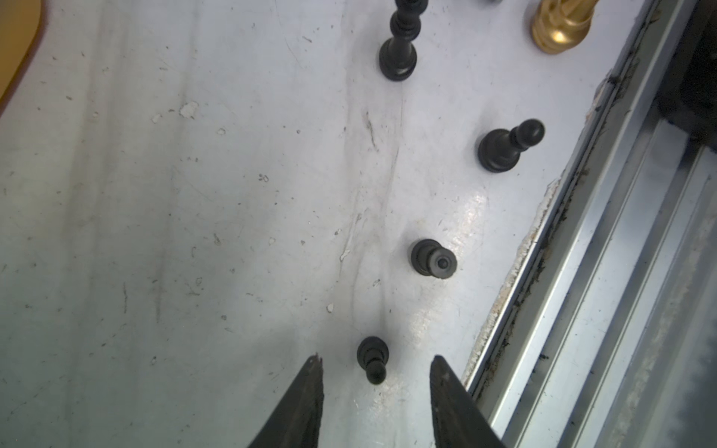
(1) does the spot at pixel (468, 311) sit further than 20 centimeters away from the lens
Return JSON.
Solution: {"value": false}
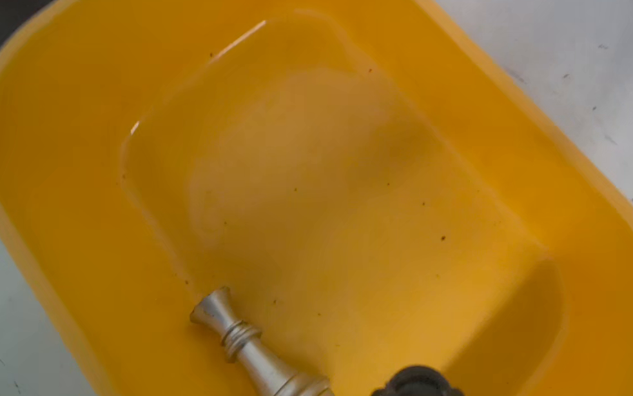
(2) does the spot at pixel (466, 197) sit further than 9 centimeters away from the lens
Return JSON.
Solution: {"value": true}
